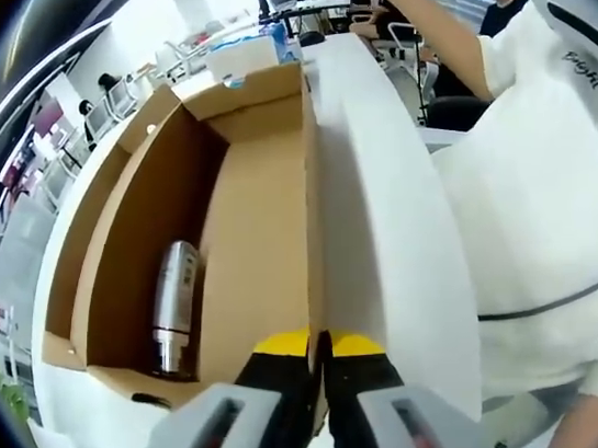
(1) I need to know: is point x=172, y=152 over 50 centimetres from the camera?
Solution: No.
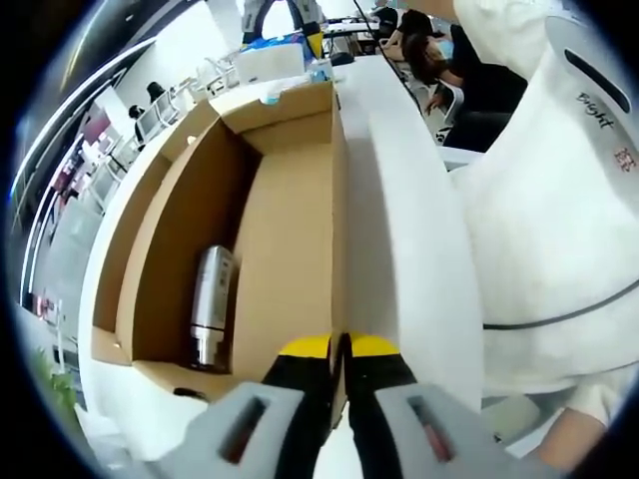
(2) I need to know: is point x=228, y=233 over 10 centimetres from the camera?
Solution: Yes.
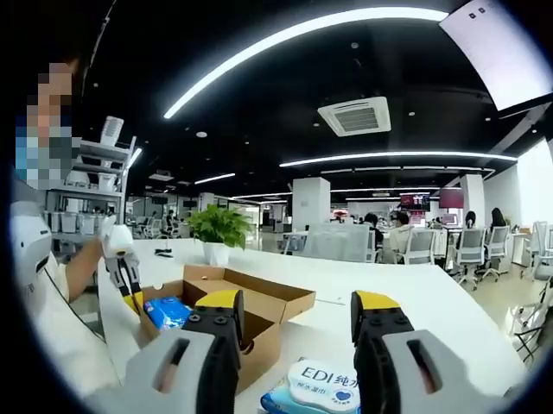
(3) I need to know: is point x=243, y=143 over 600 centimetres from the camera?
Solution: No.
